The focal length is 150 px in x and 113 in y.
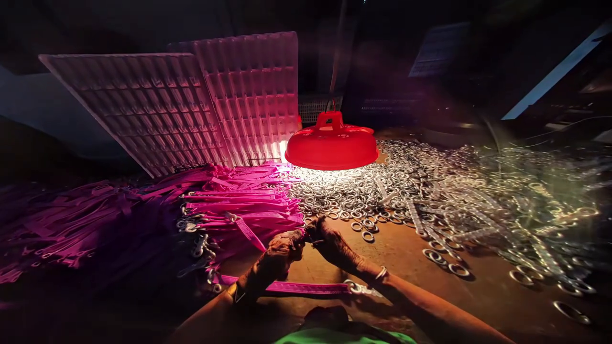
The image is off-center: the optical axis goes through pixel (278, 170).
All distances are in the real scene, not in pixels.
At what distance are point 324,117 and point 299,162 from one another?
0.563ft

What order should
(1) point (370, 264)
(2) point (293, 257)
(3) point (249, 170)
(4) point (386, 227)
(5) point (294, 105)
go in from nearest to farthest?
(1) point (370, 264), (2) point (293, 257), (4) point (386, 227), (5) point (294, 105), (3) point (249, 170)

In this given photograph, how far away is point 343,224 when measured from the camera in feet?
1.412

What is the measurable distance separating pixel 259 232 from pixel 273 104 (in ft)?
1.778

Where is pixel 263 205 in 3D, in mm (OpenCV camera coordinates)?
(-43, 131, 424)

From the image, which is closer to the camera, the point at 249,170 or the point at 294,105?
the point at 294,105

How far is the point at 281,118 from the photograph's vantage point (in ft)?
1.820

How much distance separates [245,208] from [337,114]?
16.41 inches

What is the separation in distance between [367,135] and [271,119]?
32.6 centimetres

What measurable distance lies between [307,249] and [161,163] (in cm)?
69.4

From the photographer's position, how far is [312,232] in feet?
1.006

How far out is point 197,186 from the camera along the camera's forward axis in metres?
0.618

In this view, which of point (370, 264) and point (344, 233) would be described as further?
point (344, 233)

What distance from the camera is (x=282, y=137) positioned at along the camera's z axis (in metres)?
0.598

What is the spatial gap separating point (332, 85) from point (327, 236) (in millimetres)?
436

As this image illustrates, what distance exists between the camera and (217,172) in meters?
0.656

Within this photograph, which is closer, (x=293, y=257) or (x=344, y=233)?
(x=293, y=257)

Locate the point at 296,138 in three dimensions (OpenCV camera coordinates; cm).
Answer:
(5.1, -12.5, 43.1)

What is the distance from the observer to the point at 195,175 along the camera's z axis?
2.100ft

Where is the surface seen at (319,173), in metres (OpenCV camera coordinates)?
(0.164, 0.013, 0.593)

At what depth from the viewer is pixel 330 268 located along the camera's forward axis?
1.127 feet

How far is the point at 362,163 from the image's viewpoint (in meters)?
0.365

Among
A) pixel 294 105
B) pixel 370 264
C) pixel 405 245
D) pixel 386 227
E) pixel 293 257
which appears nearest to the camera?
pixel 370 264
